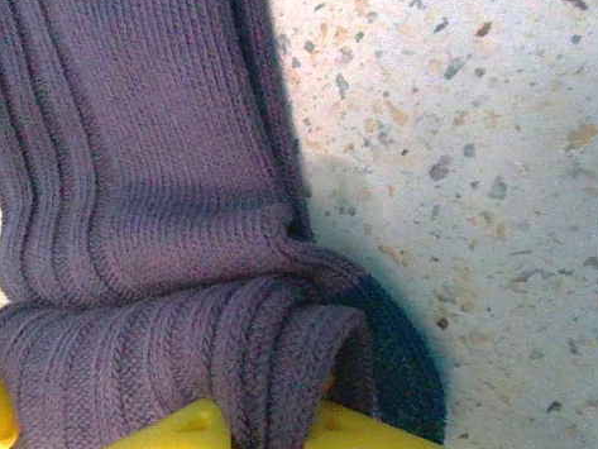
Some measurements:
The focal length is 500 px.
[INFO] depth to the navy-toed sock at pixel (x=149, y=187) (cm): 11.0
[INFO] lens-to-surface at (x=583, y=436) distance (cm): 8.4
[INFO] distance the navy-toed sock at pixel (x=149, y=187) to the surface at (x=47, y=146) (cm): 3.9
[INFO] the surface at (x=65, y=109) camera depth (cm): 12.2
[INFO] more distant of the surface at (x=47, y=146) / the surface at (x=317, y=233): surface at (x=47, y=146)
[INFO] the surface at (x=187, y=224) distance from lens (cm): 10.1
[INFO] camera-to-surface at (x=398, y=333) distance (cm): 9.2
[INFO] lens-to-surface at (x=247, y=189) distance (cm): 10.1
